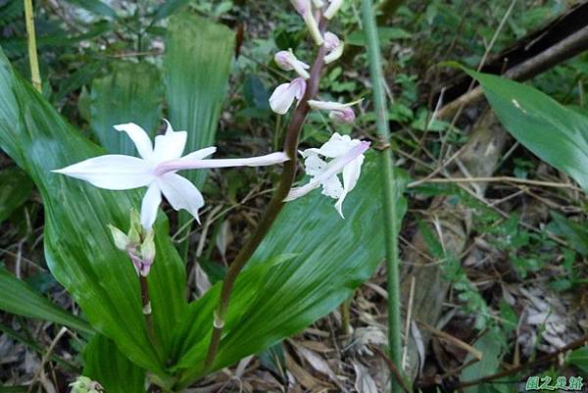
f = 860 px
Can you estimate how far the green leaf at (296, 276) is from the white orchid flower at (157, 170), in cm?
approx 24.2 centimetres
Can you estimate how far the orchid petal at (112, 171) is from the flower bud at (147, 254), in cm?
approx 6.7 centimetres
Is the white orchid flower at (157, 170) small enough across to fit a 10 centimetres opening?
Yes.
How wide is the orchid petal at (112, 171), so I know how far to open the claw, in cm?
1.7 centimetres
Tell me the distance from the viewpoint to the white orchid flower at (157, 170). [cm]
Around 43.0 centimetres.
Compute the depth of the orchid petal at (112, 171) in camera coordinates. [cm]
42.3 centimetres.
